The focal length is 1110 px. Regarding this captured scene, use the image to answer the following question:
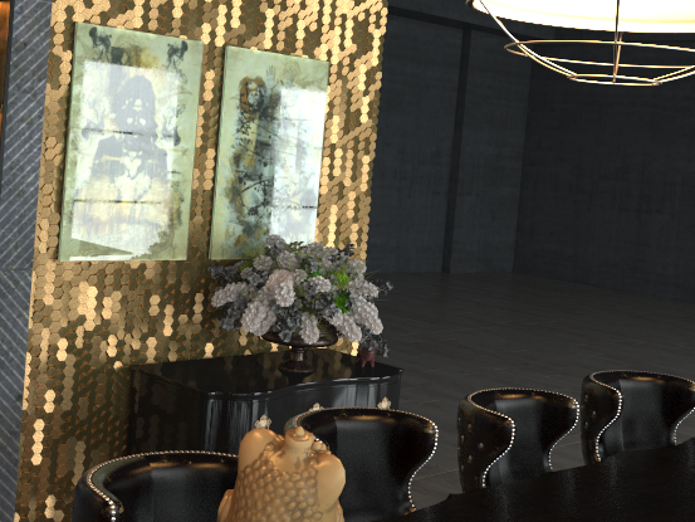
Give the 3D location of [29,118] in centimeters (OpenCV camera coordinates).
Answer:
(-130, -58, 451)

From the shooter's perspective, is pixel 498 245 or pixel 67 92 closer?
pixel 67 92

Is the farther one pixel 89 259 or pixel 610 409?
pixel 89 259

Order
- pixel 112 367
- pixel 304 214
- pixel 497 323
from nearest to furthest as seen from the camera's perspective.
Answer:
pixel 112 367, pixel 304 214, pixel 497 323

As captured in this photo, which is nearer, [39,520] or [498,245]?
[39,520]

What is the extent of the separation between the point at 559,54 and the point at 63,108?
1415 cm

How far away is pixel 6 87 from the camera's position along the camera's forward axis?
14.3 feet

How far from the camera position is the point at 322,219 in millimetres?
6158

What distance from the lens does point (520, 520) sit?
2.98 metres

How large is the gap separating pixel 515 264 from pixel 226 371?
1373cm

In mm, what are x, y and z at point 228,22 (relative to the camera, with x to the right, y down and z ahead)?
(-597, -1194, 5504)

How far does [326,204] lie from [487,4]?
380cm

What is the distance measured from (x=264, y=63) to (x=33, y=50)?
57.9 inches

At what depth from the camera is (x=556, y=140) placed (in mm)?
18082

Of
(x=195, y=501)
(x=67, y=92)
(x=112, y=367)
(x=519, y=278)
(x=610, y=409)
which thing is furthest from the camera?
(x=519, y=278)

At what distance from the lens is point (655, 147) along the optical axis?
16851 millimetres

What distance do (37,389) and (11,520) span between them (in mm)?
593

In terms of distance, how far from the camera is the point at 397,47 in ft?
53.4

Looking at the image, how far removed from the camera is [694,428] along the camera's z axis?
27.5 ft

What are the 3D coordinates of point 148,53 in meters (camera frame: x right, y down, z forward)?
(-0.93, -0.97, 5.16)

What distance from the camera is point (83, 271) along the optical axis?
510 centimetres

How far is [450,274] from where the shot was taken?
17.4 metres

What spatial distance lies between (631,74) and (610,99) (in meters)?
0.52
